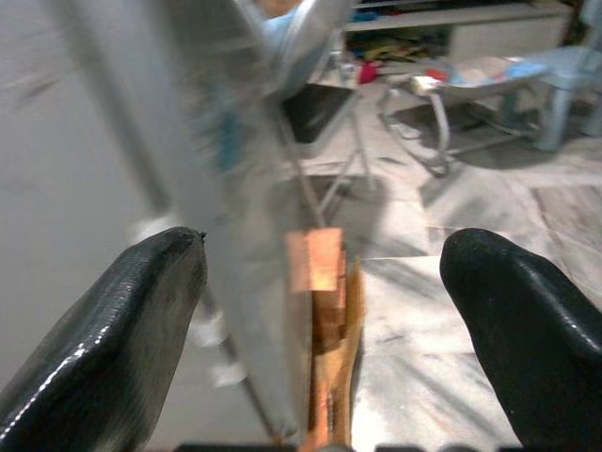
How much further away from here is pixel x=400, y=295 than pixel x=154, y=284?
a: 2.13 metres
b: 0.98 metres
b: 0.98 metres
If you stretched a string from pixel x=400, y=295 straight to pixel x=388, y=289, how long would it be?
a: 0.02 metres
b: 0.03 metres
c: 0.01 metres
b: 0.03 metres
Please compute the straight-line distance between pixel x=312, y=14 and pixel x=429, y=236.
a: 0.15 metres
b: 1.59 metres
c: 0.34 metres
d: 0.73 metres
d: 0.73 metres
